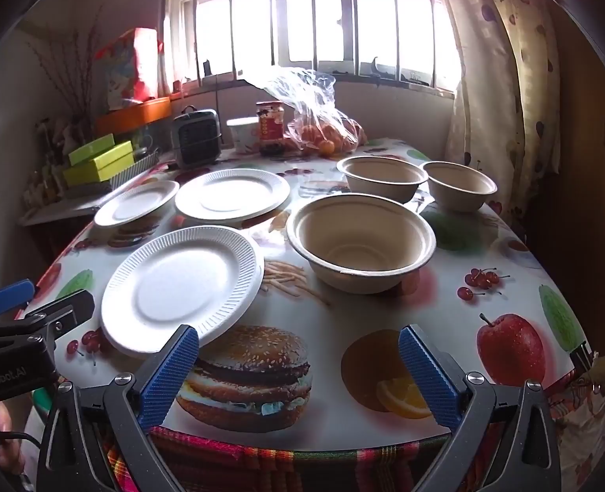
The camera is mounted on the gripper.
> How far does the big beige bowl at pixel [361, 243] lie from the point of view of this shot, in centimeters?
That's 25.5 cm.
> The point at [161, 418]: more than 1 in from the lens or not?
Yes
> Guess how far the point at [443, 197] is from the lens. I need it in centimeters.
It's about 29.6 cm away.
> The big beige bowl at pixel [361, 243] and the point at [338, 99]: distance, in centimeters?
It's about 65.6 cm.
